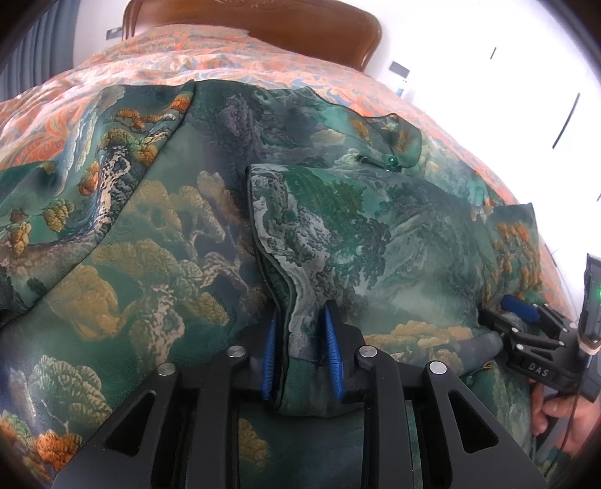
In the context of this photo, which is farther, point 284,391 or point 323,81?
point 323,81

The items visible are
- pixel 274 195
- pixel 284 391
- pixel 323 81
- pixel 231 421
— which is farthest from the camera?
pixel 323 81

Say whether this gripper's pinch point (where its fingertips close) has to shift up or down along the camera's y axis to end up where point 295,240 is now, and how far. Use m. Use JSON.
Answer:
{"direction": "up", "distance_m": 0.040}

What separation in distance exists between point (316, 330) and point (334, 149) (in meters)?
0.143

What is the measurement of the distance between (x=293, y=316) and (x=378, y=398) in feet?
0.164

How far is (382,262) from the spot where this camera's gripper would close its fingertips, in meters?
0.057

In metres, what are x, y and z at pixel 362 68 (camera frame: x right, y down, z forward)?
(0.454, -1.298, 1.230)

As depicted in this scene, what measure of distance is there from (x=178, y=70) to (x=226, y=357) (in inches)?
24.25

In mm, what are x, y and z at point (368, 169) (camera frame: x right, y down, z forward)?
(52, -61, 161)

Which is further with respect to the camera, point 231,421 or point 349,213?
point 349,213

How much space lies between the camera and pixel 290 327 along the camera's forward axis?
0.303 ft

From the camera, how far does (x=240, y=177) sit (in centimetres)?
13.5

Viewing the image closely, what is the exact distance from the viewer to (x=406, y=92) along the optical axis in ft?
4.804

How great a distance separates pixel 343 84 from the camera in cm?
60.8

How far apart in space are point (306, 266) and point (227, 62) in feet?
2.243

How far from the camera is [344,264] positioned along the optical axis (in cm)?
12.3

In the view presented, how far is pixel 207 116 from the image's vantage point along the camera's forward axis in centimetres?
12.7

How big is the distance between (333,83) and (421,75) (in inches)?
60.00

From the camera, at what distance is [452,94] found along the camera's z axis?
4.099 feet

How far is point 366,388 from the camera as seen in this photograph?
6.2 cm

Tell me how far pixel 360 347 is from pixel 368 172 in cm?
12.7

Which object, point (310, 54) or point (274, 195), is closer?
point (274, 195)

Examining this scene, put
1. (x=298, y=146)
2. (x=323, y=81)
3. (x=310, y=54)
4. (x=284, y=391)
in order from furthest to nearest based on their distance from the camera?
(x=310, y=54), (x=323, y=81), (x=298, y=146), (x=284, y=391)

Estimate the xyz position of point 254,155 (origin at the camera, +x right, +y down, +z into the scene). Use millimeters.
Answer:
(-31, -66, 149)

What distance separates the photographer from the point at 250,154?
0.147m

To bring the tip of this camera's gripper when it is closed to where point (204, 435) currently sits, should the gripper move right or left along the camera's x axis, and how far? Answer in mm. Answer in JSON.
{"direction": "left", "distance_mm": 23}

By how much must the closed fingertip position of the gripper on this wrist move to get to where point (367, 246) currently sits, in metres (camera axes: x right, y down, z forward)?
(0.040, -0.037, 0.001)
